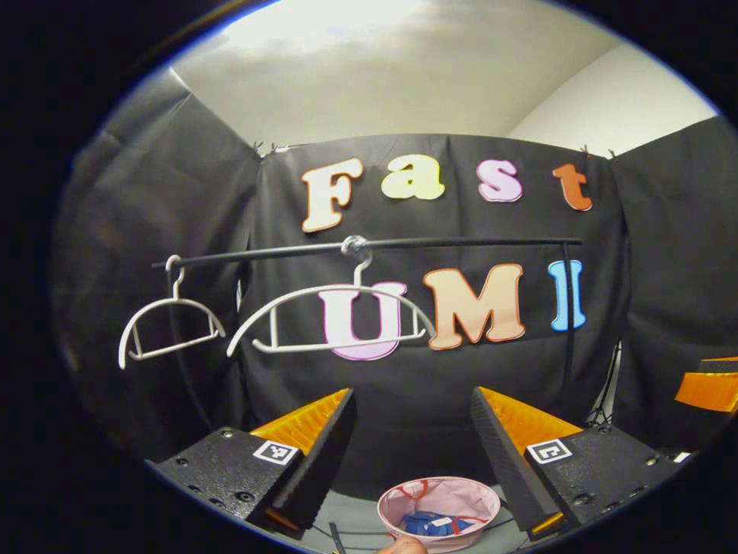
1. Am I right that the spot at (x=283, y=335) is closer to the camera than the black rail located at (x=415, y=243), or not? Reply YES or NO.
NO.
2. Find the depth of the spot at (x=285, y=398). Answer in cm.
78.7 centimetres.
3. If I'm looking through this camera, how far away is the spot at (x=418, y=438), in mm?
698 millimetres.
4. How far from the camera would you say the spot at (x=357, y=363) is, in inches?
30.7 inches.
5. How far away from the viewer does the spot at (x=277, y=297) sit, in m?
0.893 metres.
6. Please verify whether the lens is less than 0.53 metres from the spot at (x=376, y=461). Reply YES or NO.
NO.
